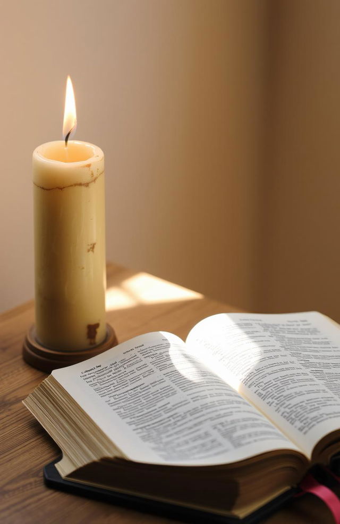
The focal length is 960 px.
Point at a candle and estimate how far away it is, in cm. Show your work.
Position in the image: (69, 239)
Edges: (69, 80), (71, 348)
Apparent size = √((71 - 69)² + (348 - 80)²) = 268 px
Real size ≈ 22.1 cm
Distance = focal length · real size / apparent size = 960 · 22.1 / 268 = 79.2 cm
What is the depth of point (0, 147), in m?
0.972
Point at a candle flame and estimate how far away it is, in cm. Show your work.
Position in the image: (69, 112)
Edges: (66, 146), (69, 75)
Apparent size = √((69 - 66)² + (146 - 75)²) = 71 px
Real size ≈ 5.9 cm
Distance = focal length · real size / apparent size = 960 · 5.9 / 71 = 79.8 cm
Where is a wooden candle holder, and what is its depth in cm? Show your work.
Position in the image: (59, 355)
Edges: (23, 355), (116, 345)
Apparent size = √((116 - 23)² + (355 - 345)²) = 94 px
Real size ≈ 8.0 cm
Distance = focal length · real size / apparent size = 960 · 8.0 / 94 = 81.7 cm
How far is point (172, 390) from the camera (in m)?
0.720
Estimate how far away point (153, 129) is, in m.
1.184
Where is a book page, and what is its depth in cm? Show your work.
Position in the image: (167, 406)
Edges: (56, 370), (296, 449)
Apparent size = √((296 - 56)² + (449 - 370)²) = 253 px
Real size ≈ 18.6 cm
Distance = focal length · real size / apparent size = 960 · 18.6 / 253 = 70.6 cm
